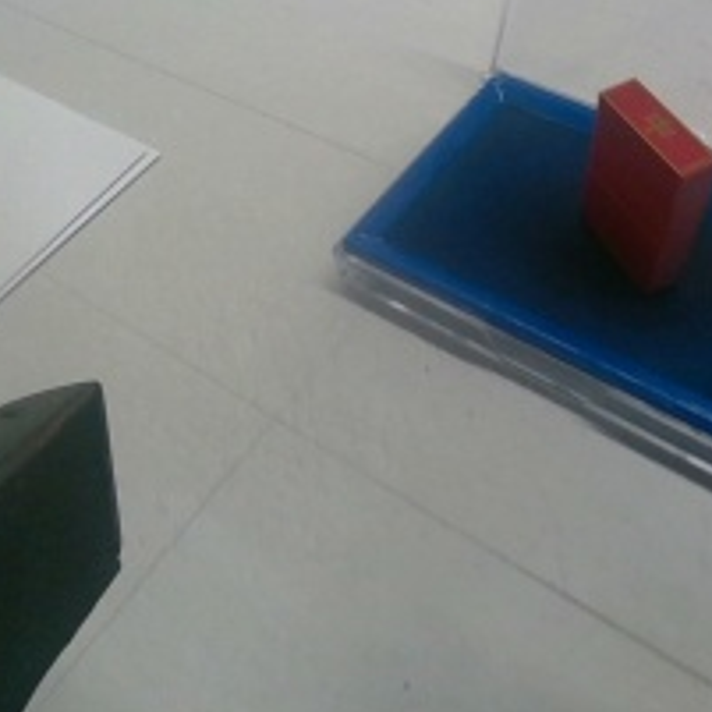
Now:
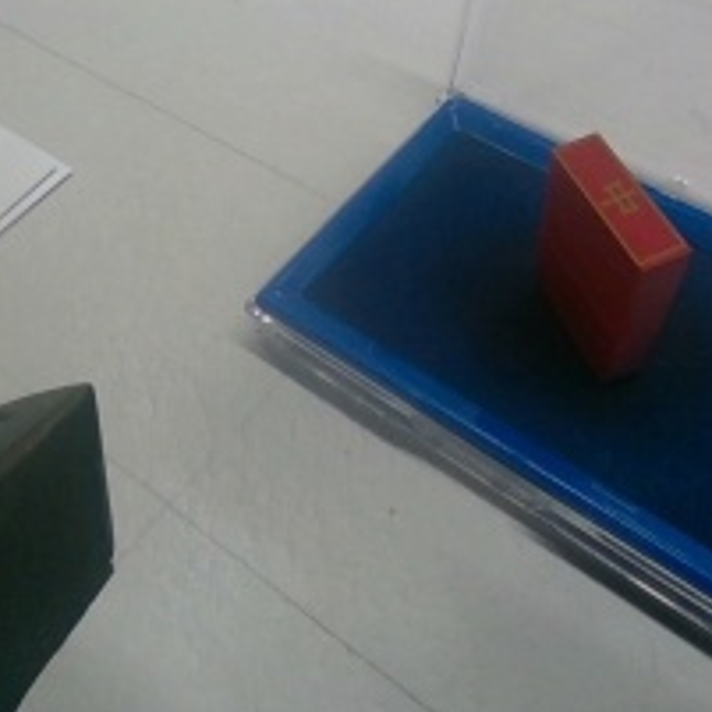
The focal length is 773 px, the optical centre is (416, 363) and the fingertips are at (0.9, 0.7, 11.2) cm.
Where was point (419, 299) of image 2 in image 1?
[483, 236]
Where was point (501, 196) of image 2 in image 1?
[545, 153]
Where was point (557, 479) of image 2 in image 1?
[614, 369]
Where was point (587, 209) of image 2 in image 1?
[631, 135]
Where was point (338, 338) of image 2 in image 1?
[416, 269]
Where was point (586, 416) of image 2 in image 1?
[633, 320]
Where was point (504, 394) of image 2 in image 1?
[563, 307]
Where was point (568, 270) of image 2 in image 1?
[613, 198]
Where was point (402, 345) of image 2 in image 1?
[470, 272]
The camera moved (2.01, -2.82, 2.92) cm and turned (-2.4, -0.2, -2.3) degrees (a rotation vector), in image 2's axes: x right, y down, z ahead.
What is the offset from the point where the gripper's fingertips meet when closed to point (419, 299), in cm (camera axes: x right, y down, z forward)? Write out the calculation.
Same point in image 1: (483, 236)
Lens distortion: small
Without the rotation = (483, 236) rotated by (2.4, 0.2, 2.3) degrees = (492, 205)
Shift in y = 205 - 299 = -94 px
Pixels from centre = 205 - 363 = -158 px
Depth = (focal length * move down - pixels from centre * move ahead) / shift = (773 * (-2.82) - (-158) * 2.92) / (-94) = (-2179.86 - (-461.36)) / (-94) = -1718.5 / (-94) = 18.3 cm
Right of the camera = (x - centre x) * depth / focal length = (419 - 416) * 18.3 / 773 = 0.1 cm
Down from the camera = (y - centre y) * depth / focal length = (299 - 363) * 18.3 / 773 = -1.5 cm
From the fingertips = (right, down, depth) - fingertips = (0.1, -1.5, 18.3) - (0.9, 0.7, 11.2) = (-0.8, -2.2, 7.1) cm
Would the fingertips close on that exact spot? no
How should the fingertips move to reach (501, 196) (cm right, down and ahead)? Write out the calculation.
Same point in image 1: (545, 153)
Lens distortion: small
Without the rotation = (545, 153) rotated by (2.4, 0.2, 2.3) degrees = (558, 123)
Shift in y = 123 - 196 = -73 px
Pixels from centre = 123 - 363 = -240 px
Depth = (focal length * move down - pixels from centre * move ahead) / shift = (773 * (-2.82) - (-240) * 2.92) / (-73) = (-2179.86 - (-700.8)) / (-73) = -1479.06 / (-73) = 20.3 cm
Right of the camera = (x - centre x) * depth / focal length = (501 - 416) * 20.3 / 773 = 2.2 cm
Down from the camera = (y - centre y) * depth / focal length = (196 - 363) * 20.3 / 773 = -4.4 cm
From the fingertips = (right, down, depth) - fingertips = (2.2, -4.4, 20.3) - (0.9, 0.7, 11.2) = (1.3, -5.1, 9.1) cm
Would the fingertips close on that exact spot? no
